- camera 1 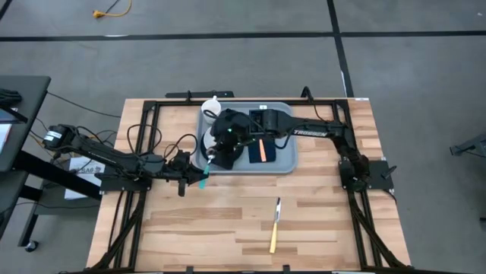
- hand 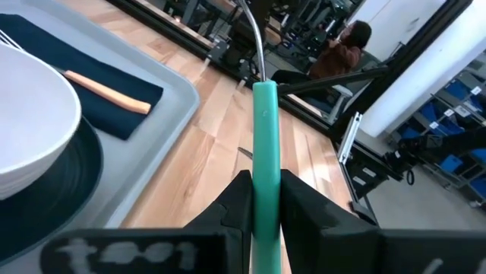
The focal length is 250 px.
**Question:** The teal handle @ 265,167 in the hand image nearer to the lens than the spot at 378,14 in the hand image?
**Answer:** Yes.

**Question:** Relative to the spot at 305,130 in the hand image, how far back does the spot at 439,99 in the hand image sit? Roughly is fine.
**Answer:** 366 cm.

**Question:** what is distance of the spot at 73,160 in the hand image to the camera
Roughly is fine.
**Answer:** 22 cm.

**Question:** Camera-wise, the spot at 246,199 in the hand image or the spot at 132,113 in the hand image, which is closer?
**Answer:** The spot at 246,199 in the hand image.

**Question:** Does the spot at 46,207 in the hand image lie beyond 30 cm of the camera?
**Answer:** No.

